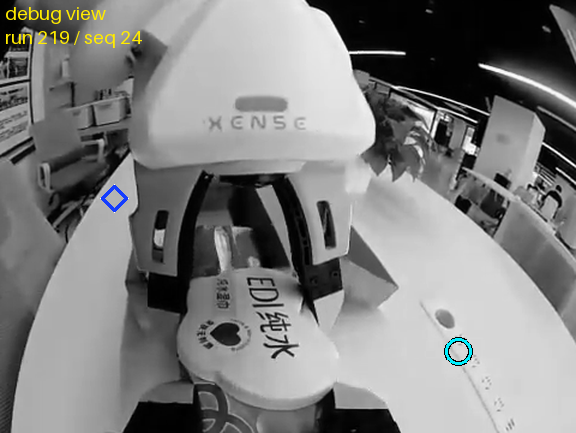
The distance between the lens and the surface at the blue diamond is 48.0cm.
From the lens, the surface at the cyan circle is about 27.0cm away.
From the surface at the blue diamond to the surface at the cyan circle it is 72.2cm.
